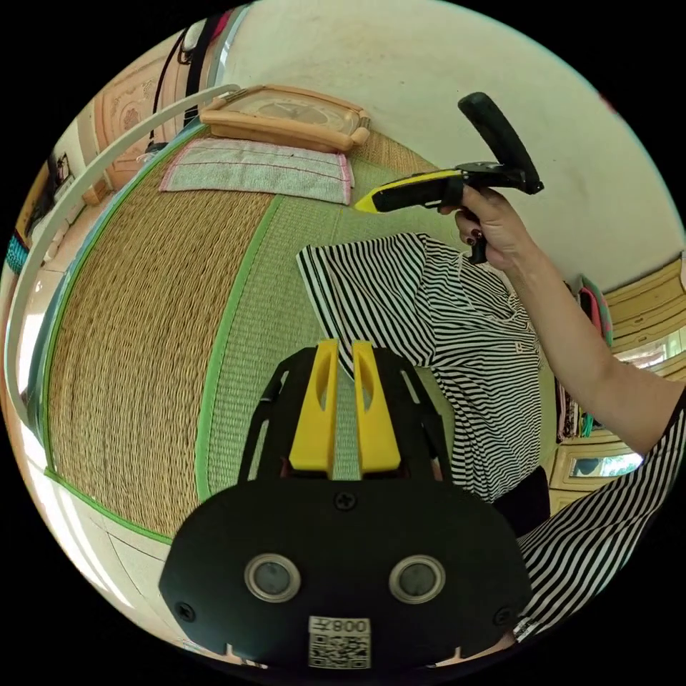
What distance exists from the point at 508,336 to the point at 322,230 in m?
0.612

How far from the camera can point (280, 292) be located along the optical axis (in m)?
0.278

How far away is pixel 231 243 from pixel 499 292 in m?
0.763

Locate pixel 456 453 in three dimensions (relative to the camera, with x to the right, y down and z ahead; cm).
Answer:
(22.3, 21.1, 33.2)

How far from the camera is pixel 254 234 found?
28.1 centimetres

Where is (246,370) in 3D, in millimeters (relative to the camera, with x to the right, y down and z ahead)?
(-126, 29, 240)

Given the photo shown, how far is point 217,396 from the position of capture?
0.219 m

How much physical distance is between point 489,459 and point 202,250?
0.719m

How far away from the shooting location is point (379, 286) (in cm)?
34.5

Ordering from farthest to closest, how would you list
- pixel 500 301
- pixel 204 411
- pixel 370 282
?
pixel 500 301 > pixel 370 282 > pixel 204 411

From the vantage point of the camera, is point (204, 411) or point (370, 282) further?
point (370, 282)

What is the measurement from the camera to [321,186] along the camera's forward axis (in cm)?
33.2

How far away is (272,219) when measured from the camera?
0.967ft

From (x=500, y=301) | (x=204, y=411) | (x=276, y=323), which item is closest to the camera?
(x=204, y=411)

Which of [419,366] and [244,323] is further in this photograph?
[419,366]

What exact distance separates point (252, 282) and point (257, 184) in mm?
220

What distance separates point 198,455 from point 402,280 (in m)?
0.434

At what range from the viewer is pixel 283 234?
298 mm

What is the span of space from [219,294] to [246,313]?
0.053 meters

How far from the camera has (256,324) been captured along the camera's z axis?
257 millimetres

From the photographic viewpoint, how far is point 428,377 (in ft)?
1.142

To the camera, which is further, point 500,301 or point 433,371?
point 500,301

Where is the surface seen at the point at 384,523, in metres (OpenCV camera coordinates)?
(0.011, 0.047, 0.041)
